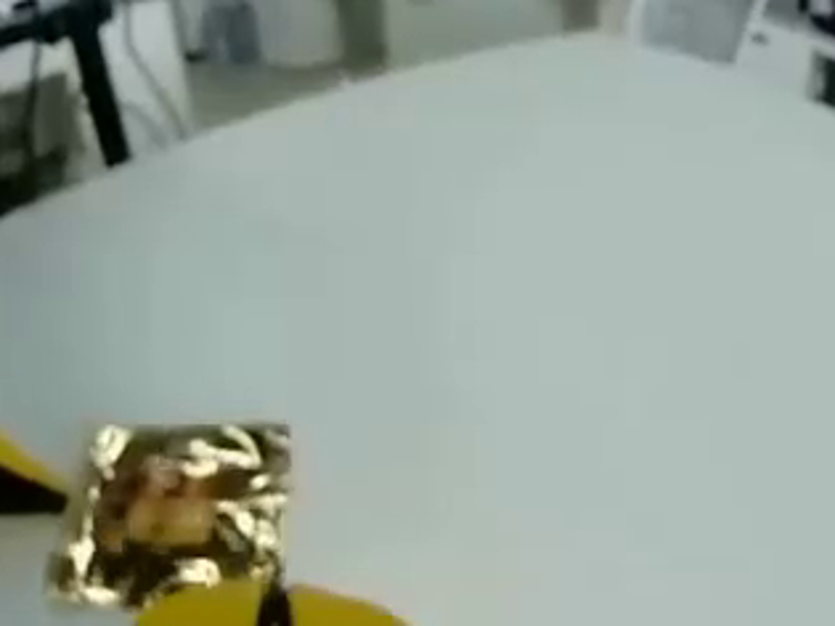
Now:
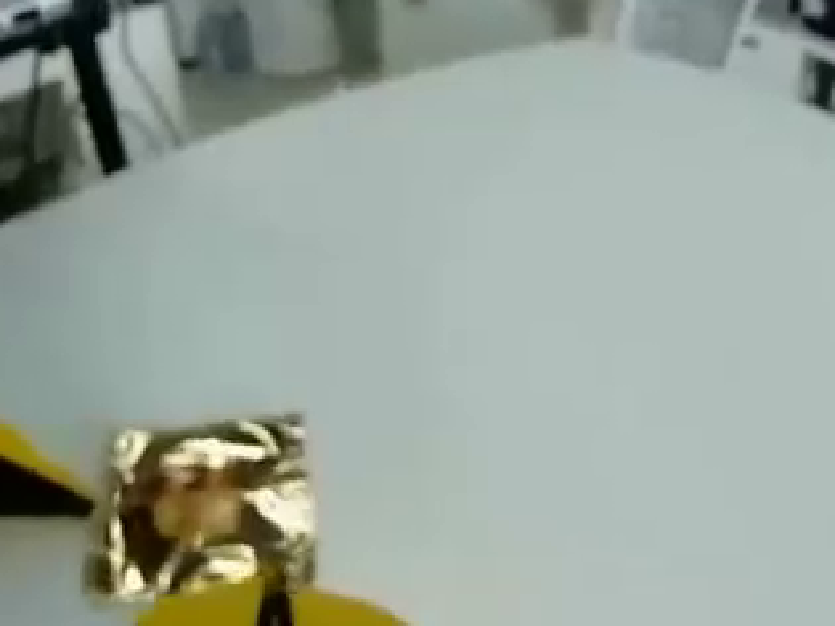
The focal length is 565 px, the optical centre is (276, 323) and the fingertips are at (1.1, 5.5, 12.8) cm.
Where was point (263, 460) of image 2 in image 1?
[246, 469]
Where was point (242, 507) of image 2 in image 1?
[215, 519]
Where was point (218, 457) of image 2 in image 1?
[202, 462]
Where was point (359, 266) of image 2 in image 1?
[364, 263]
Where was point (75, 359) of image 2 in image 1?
[69, 356]
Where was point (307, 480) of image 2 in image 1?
[286, 494]
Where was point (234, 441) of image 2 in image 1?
[218, 445]
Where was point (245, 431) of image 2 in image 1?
[229, 436]
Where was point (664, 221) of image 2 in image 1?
[679, 220]
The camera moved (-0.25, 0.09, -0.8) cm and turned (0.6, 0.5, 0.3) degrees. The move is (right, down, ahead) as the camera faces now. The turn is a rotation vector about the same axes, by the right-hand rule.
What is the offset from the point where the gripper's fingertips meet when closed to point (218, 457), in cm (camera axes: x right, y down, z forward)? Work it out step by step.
In image 1: (202, 462)
Lens distortion: too large to triangulate
Estimated depth ≈ 16.3 cm
Right of the camera = (x - centre x) * depth / focal length = (218 - 276) * 16.3 / 565 = -1.7 cm
Down from the camera = (y - centre y) * depth / focal length = (457 - 323) * 16.3 / 565 = 3.9 cm
Offset = (right, down, depth) - fingertips = (-1.7, 3.9, 16.3) - (1.1, 5.5, 12.8) = (-2.8, -1.6, 3.5) cm
Would closing now pinch that exact spot? no
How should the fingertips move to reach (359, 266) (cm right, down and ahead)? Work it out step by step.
In image 1: (364, 263)
Lens distortion: small
With the camera's turn undone = (364, 263) rotated by (-0.6, -0.5, -0.3) degrees = (359, 269)
Disparity in y = 269 - 266 = 3 px, too small to triangulate
Estimated depth ≈ 24.7 cm
Right of the camera = (x - centre x) * depth / focal length = (359 - 276) * 24.7 / 565 = 3.6 cm
Down from the camera = (y - centre y) * depth / focal length = (266 - 323) * 24.7 / 565 = -2.5 cm
Offset = (right, down, depth) - fingertips = (3.6, -2.5, 24.7) - (1.1, 5.5, 12.8) = (2.5, -8.0, 11.9) cm
Would closing now pinch that exact spot? no
